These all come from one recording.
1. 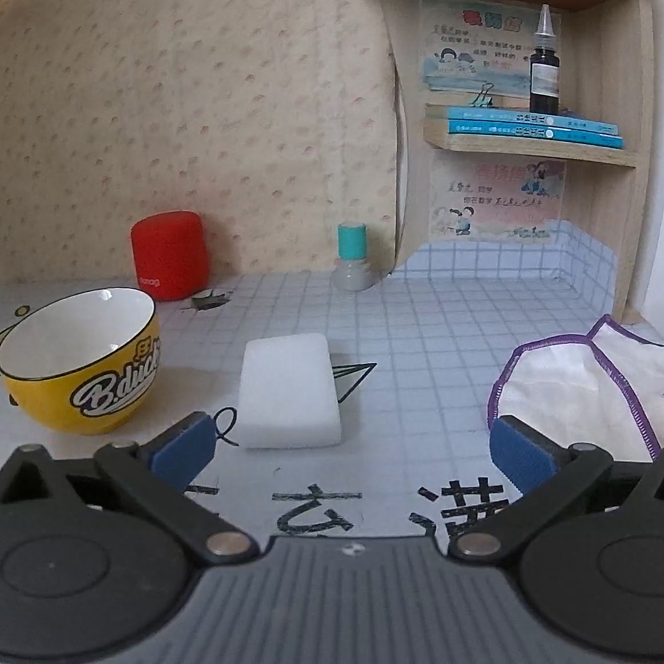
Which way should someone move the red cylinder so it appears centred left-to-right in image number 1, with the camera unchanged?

Right

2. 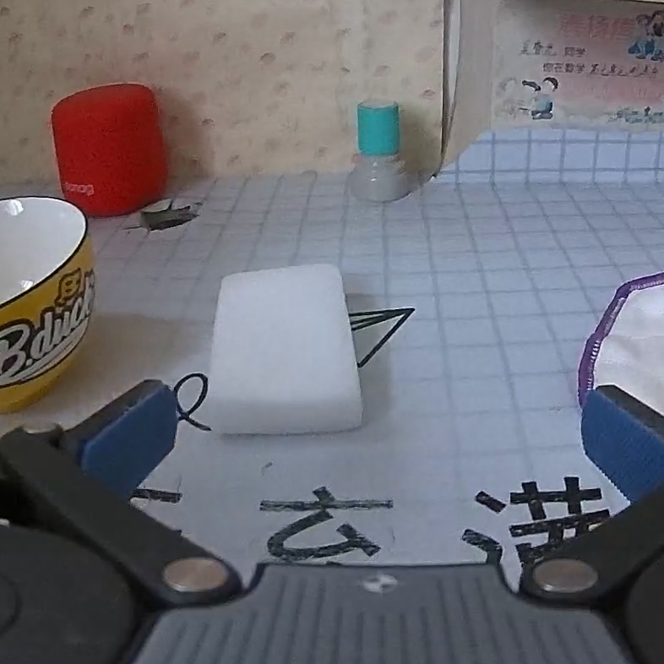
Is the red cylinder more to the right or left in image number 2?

Left

